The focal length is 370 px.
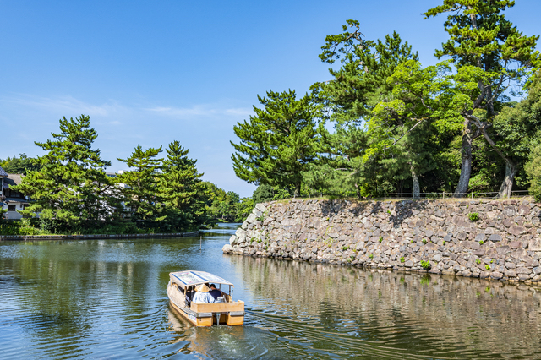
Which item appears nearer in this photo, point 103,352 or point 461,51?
point 103,352

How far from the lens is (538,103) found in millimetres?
24438

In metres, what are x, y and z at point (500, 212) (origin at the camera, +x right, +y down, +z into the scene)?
(14.91, 2.11, 24.14)

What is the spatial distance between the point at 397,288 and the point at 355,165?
11.0m

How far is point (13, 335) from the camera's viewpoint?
1159cm

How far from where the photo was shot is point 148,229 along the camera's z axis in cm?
5903

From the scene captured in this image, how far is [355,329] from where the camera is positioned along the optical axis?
1319cm

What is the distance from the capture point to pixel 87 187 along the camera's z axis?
48.0 m

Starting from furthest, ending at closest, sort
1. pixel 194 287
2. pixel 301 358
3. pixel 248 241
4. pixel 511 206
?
pixel 248 241
pixel 511 206
pixel 194 287
pixel 301 358

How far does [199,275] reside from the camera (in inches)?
662

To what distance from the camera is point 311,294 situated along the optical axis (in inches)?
744

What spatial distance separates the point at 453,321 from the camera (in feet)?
46.8

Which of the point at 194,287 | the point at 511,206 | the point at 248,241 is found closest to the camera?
the point at 194,287

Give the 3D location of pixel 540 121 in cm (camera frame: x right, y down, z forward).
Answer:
(1827, -397, 2514)

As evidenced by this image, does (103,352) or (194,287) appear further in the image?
(194,287)

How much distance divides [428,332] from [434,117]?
1984cm

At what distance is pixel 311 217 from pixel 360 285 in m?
12.6

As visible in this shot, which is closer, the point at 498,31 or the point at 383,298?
the point at 383,298

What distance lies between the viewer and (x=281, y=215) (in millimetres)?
36062

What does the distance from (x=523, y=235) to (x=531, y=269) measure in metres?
2.05

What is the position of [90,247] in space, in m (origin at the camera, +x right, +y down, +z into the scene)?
(-18.86, 7.06, 39.03)

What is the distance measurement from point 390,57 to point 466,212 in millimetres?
15244

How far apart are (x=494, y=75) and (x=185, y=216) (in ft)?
167
